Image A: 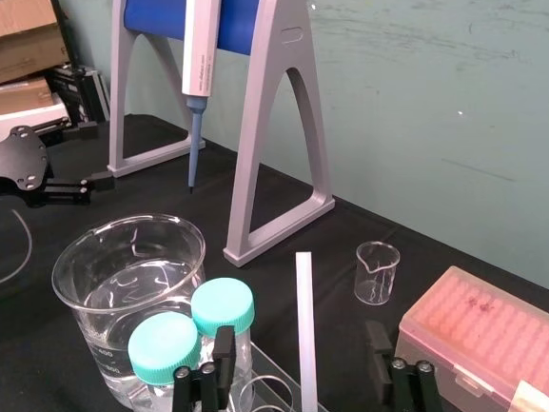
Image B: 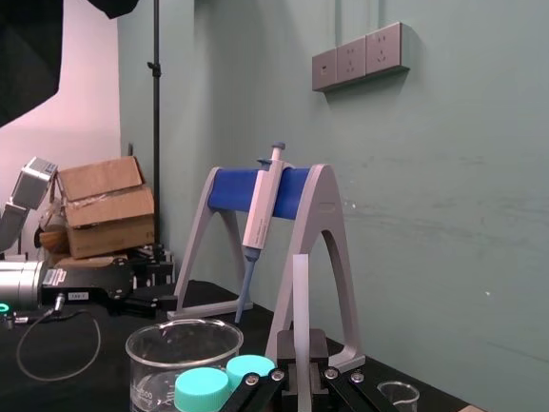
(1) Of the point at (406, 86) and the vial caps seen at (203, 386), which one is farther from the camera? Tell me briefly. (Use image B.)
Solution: Probably the point at (406, 86).
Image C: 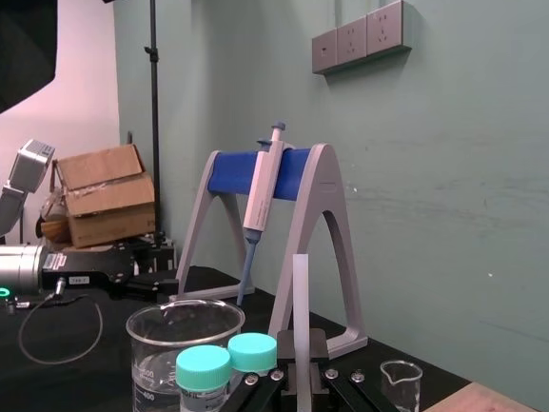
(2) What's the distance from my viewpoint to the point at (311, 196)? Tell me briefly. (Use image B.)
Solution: Maybe 0.438 m.
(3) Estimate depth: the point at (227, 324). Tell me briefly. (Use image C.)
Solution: It's roughly 0.332 m from the lens.
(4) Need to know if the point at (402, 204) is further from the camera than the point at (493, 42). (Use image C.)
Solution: yep
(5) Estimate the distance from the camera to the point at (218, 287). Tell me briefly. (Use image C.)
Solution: Somewhere near 0.711 m.
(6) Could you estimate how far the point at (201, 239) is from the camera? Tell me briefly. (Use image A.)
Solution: Roughly 0.253 m.
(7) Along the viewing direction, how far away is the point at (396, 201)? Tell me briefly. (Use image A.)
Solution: 0.773 m from the camera.
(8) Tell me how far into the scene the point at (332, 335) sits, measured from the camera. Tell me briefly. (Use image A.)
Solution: Roughly 0.328 m from the viewpoint.
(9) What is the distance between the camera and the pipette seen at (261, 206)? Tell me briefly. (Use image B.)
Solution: It's about 0.488 m away.
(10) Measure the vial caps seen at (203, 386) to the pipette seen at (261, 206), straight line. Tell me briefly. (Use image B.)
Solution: Estimated: 0.284 m.
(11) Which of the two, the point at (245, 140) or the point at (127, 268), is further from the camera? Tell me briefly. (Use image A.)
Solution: The farther one is the point at (245, 140).
